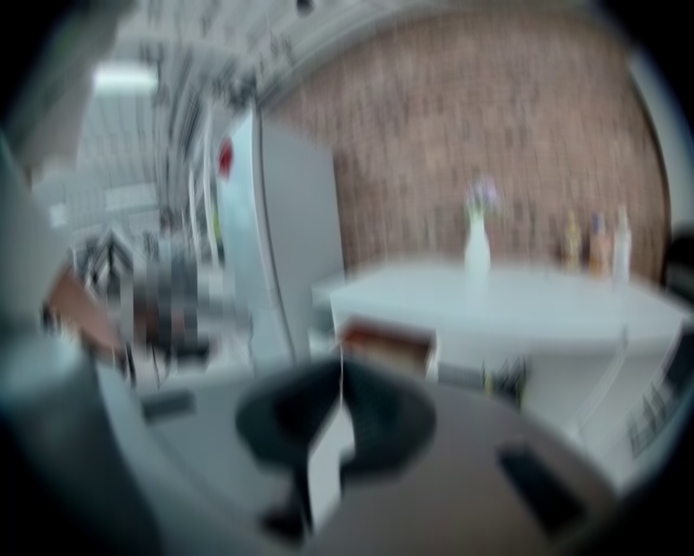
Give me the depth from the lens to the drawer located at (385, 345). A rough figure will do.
58 cm.
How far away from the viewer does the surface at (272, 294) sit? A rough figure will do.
Roughly 63 cm from the viewpoint.
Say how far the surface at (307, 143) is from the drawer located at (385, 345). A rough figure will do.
I get 104 cm.
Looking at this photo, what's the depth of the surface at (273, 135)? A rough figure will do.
The depth is 56 cm.
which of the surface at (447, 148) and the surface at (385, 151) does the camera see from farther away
It's the surface at (385, 151).
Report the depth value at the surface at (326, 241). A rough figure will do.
I'd estimate 91 cm.
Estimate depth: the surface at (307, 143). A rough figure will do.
Somewhere near 73 cm.
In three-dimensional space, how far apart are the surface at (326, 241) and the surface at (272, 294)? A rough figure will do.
Straight line: 43 cm.
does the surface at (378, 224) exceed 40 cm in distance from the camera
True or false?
True
